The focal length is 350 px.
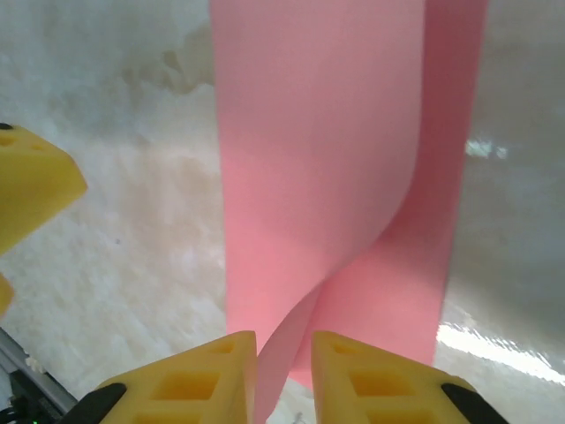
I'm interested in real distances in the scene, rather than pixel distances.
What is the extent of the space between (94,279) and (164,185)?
0.384 feet

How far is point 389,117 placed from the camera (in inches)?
4.31

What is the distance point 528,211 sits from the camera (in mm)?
93

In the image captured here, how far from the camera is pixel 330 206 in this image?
12.8 centimetres

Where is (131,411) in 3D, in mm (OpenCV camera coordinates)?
(-25, 32, 56)

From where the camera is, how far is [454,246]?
0.10 metres

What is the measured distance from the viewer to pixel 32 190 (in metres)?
0.11

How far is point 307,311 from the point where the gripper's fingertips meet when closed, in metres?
0.05

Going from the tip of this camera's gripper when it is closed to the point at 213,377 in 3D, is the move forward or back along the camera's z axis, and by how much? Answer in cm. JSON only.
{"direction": "back", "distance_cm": 2.4}

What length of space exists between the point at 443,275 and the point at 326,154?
56mm

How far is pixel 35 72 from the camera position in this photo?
0.24 m

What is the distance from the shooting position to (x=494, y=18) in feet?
0.29

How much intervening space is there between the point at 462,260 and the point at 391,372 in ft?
0.17

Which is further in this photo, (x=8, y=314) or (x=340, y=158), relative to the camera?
(x=8, y=314)

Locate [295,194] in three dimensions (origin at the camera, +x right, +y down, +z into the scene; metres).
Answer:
(0.005, -0.008, 0.135)

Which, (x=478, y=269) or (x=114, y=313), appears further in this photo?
(x=114, y=313)

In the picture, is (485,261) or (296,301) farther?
(296,301)

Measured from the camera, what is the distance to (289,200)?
138mm

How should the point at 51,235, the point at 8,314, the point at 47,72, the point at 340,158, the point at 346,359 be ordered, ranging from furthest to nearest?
the point at 8,314, the point at 51,235, the point at 47,72, the point at 340,158, the point at 346,359

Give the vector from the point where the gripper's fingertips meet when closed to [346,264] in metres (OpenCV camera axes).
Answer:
(0.023, -0.017, 0.035)

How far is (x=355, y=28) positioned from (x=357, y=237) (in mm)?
69

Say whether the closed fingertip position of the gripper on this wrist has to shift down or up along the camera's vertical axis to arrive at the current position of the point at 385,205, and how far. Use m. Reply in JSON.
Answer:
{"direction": "up", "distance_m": 0.039}

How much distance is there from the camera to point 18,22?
0.798ft

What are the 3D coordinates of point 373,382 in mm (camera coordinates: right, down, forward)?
(19, 34, 71)

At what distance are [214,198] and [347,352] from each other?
10.4cm

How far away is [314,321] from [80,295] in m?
0.21

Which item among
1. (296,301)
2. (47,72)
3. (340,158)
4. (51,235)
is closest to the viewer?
(340,158)
